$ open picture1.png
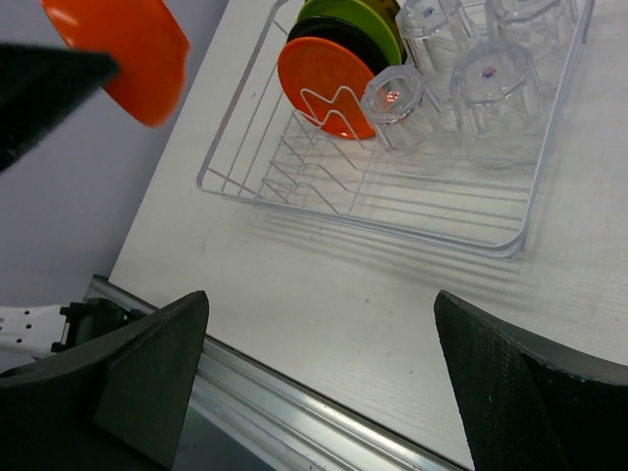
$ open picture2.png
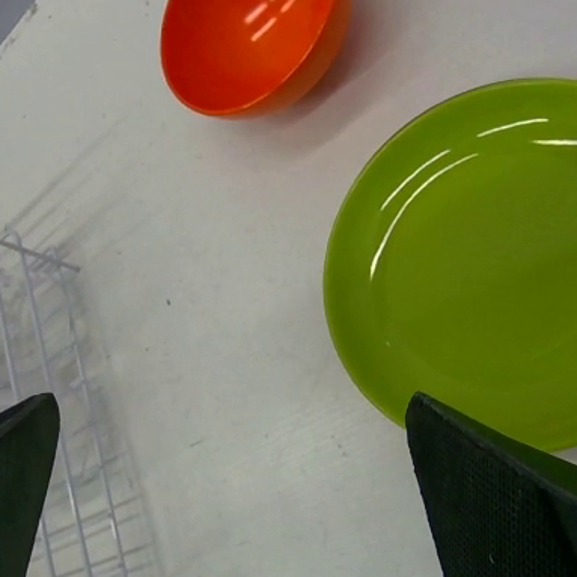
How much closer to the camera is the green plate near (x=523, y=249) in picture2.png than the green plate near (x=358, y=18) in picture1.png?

16.7 cm.

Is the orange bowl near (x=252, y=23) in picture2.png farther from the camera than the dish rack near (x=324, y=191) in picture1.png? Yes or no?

No.

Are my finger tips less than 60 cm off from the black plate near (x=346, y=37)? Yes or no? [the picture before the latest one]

Yes.

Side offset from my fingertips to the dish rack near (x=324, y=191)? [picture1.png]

0.4 cm to the right.

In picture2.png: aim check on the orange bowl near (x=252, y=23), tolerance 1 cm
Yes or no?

No.

